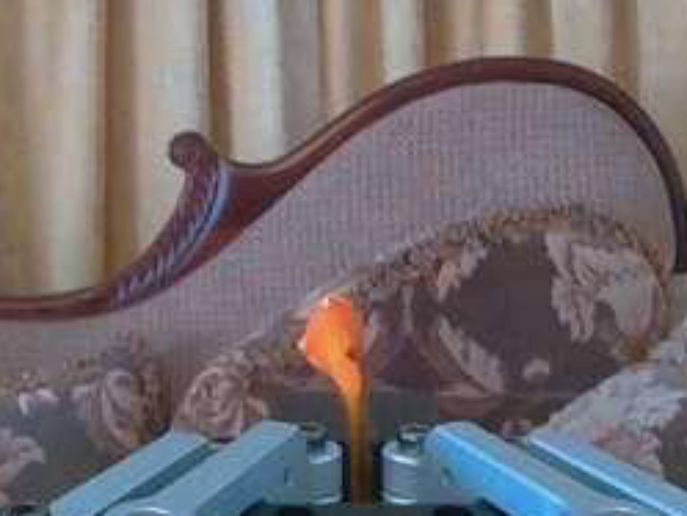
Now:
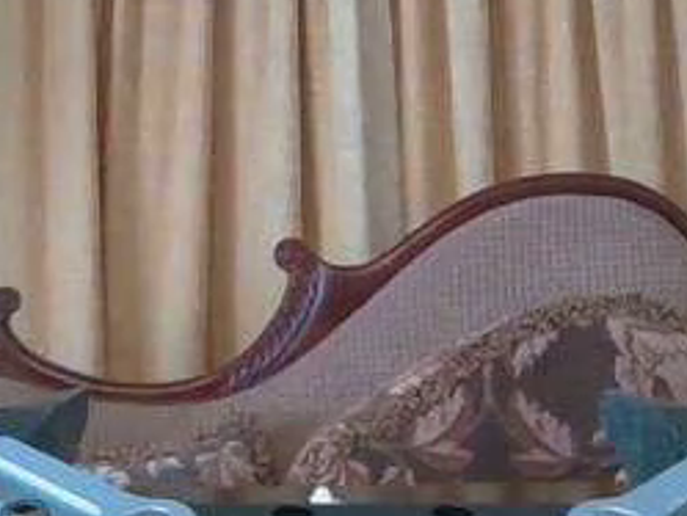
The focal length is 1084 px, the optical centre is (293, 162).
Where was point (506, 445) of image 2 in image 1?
[428, 379]
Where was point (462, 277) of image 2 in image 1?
[382, 178]
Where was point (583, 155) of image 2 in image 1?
[524, 33]
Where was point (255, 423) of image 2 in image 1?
[144, 348]
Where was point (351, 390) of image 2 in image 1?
[254, 310]
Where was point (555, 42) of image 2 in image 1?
out of view
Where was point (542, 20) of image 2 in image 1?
out of view
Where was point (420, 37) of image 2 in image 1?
out of view
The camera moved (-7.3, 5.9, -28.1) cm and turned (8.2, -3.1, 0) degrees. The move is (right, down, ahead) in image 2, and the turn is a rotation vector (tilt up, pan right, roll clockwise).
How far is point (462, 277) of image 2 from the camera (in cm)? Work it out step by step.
In image 1: (382, 178)
Lens distortion: small
Without the rotation = (382, 178) rotated by (-8.2, 3.1, 0) degrees = (443, 335)
Disparity in y = 335 - 277 = 58 px
Pixels from centre = 335 - 162 = 173 px
Depth = (focal length * move down - pixels from centre * move ahead) / disparity = (1084 * 5.9 - 173 * (-28.1)) / 58 = (6395.6 - (-4861.3)) / 58 = 11256.9 / 58 = 194.1 cm
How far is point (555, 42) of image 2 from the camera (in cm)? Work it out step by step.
In image 1: out of view, so can't triangulate
Depth ~ 260.2 cm
